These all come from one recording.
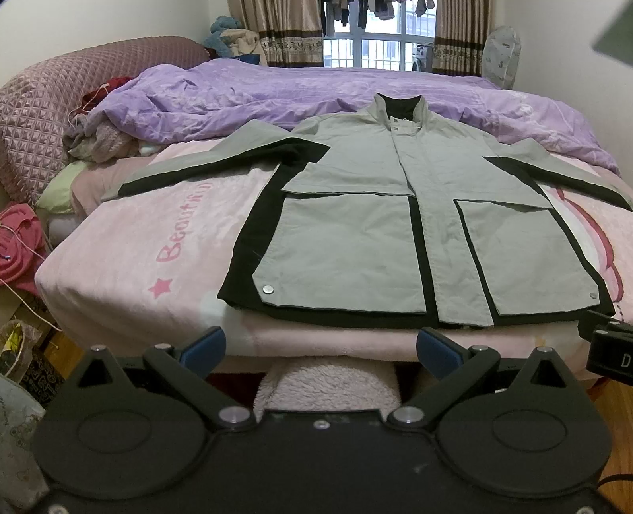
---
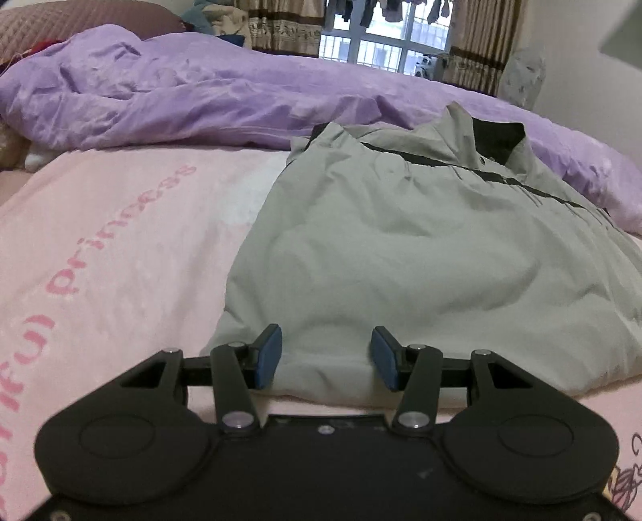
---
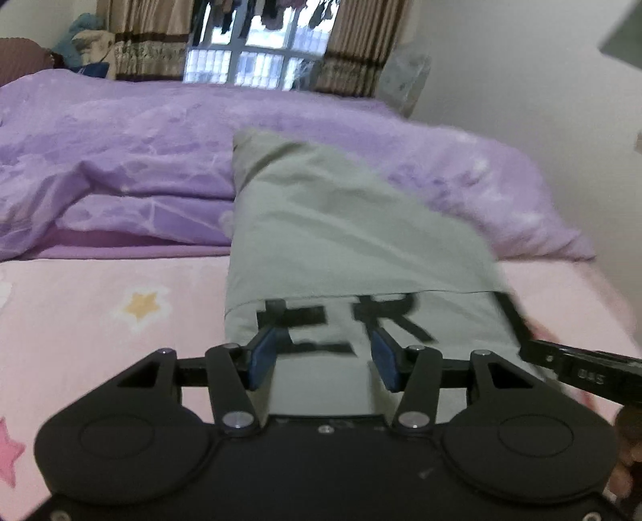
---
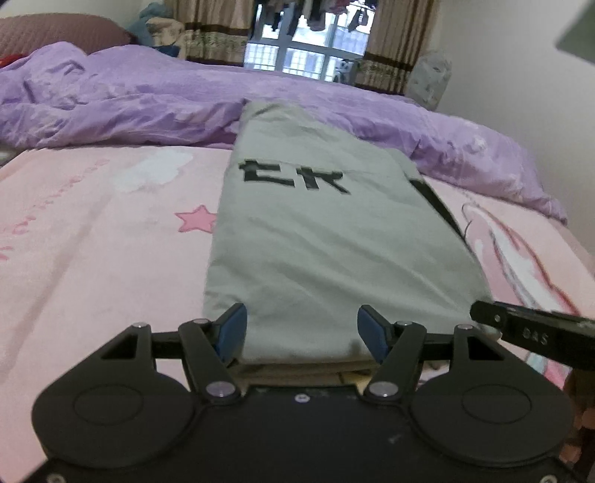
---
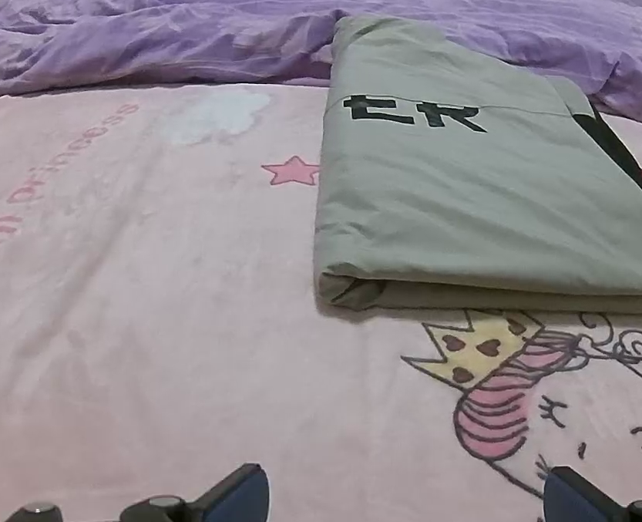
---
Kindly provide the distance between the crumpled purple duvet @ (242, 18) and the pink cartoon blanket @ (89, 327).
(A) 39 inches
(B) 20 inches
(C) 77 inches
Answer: B
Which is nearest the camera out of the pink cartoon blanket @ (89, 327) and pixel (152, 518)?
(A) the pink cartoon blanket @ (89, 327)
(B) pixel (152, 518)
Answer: B
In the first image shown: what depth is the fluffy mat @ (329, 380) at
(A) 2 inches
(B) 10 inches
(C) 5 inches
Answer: B
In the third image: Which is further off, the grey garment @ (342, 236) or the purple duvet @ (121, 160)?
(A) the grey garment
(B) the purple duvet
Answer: B
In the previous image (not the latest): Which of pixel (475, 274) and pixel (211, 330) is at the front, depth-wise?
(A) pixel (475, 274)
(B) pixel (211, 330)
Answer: B
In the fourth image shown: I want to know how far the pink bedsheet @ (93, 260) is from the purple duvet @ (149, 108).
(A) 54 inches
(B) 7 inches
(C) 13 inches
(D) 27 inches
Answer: C
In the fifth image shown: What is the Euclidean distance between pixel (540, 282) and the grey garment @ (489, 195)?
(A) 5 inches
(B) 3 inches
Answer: B
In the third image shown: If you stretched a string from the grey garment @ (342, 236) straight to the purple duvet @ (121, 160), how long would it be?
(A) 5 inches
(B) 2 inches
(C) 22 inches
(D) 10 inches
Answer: D
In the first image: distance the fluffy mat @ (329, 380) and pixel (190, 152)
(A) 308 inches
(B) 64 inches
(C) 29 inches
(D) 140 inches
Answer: C
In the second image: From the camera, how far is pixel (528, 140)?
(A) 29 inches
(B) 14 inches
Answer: B
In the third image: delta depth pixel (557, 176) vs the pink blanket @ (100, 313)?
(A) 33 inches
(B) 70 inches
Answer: A
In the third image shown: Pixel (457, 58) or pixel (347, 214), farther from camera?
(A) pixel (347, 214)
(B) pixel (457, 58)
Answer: B
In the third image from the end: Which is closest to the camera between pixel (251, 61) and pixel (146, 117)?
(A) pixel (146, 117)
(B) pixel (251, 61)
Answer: A
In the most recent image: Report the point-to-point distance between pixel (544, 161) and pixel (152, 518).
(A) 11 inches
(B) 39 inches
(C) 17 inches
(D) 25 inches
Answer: C
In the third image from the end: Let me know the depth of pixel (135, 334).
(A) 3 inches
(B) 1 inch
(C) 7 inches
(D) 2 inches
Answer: C
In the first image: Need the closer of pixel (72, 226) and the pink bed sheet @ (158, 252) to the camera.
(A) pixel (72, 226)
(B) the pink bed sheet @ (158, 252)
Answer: B
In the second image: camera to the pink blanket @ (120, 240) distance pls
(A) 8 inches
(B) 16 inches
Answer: A
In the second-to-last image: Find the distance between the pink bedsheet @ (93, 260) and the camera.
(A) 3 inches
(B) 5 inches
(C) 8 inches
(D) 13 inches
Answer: C
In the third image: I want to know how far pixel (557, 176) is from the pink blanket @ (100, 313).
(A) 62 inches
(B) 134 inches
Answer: A
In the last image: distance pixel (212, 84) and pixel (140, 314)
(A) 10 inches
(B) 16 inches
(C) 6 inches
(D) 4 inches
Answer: B
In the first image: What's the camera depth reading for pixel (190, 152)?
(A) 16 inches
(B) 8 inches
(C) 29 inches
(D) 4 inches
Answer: C
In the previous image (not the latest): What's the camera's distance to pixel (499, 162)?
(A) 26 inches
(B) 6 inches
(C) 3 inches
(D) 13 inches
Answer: A
